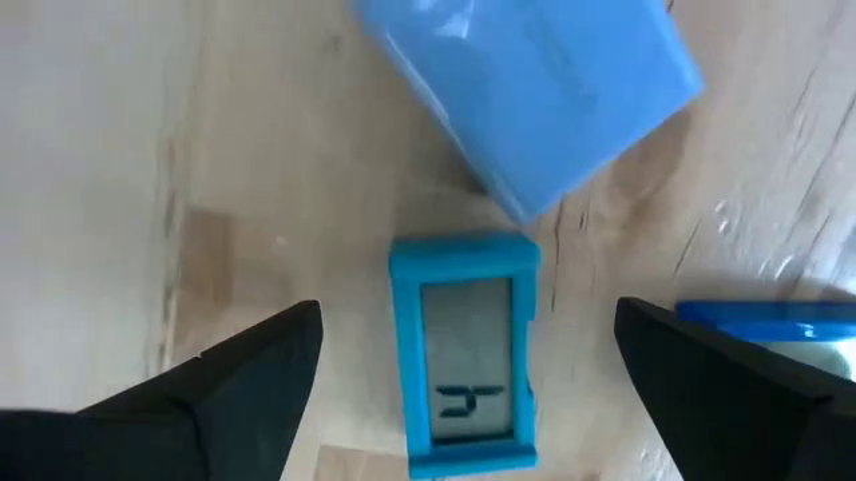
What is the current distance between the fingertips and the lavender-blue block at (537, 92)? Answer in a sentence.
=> The Euclidean distance from the gripper fingertips to the lavender-blue block at (537, 92) is 0.055 meters.
